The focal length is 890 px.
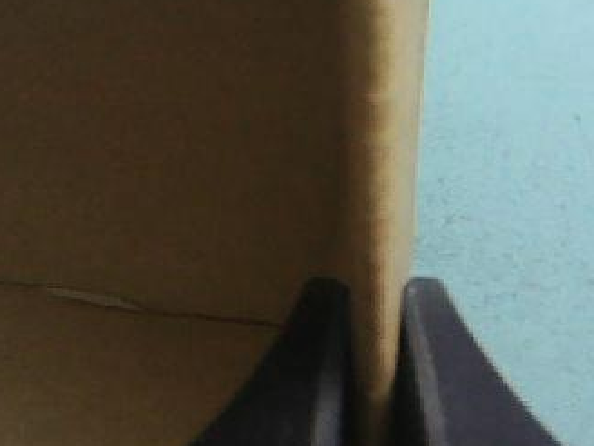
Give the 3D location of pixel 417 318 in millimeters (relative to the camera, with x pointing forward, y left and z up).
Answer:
(106, -14, -11)

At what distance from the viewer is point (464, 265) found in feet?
0.97

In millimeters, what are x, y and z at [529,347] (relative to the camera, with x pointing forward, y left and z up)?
(280, -72, -38)

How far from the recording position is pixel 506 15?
36.0cm

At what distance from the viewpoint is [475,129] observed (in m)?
0.33

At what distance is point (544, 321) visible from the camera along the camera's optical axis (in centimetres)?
28.5

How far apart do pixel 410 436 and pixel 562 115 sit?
26.1 cm

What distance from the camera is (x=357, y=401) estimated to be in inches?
4.06

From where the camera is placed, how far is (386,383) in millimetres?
102

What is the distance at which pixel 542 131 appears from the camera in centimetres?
32.6

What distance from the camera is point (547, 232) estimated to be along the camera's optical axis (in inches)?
11.91

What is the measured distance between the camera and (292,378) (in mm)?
94

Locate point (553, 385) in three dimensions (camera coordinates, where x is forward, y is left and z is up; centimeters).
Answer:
(27.3, -7.7, -4.8)
